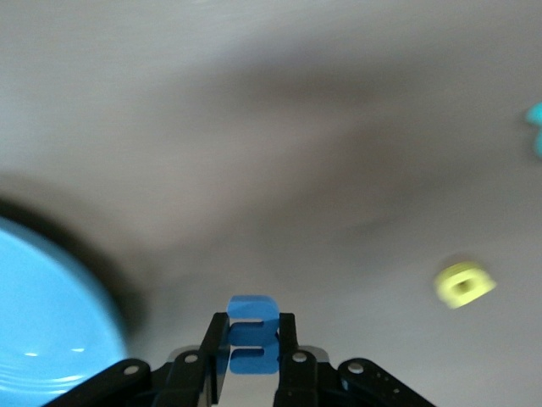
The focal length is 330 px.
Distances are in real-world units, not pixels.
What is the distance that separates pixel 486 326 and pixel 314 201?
0.484 feet

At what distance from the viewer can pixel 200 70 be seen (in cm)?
15.5

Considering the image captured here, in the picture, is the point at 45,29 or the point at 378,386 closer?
the point at 378,386

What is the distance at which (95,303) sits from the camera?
0.195m

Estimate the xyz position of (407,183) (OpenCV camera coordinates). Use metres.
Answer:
(0.071, -0.013, 0.174)

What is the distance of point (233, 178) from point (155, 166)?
4.3 cm

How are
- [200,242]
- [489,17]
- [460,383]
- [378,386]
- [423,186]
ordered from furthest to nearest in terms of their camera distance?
[460,383], [200,242], [423,186], [489,17], [378,386]

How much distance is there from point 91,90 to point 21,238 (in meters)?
0.089

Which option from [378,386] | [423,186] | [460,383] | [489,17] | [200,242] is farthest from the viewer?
[460,383]

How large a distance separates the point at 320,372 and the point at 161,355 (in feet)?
0.576

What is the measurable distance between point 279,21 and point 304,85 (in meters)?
0.029

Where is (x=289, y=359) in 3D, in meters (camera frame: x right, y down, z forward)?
(0.005, 0.054, 0.115)

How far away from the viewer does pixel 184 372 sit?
10.7cm

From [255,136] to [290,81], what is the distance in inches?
1.24

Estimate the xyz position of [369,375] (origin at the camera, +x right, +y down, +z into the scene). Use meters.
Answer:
(0.031, 0.054, 0.105)

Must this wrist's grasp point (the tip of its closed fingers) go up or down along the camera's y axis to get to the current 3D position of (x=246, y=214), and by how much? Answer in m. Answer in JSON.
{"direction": "up", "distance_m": 0.058}

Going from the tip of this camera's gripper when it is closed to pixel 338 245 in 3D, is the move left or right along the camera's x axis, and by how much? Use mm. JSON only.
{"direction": "right", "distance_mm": 48}

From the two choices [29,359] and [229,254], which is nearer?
[229,254]

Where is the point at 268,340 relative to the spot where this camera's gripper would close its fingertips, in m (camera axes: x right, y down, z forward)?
(0.008, -0.003, -0.019)

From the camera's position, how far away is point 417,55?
146 millimetres

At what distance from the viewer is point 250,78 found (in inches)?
6.11

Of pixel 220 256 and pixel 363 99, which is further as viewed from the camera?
pixel 220 256

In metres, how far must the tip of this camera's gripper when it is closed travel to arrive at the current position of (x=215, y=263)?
0.056

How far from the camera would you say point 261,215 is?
0.618 ft

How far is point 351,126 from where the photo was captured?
163mm

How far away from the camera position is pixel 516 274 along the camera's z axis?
19.5 cm

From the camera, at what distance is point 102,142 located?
0.573ft
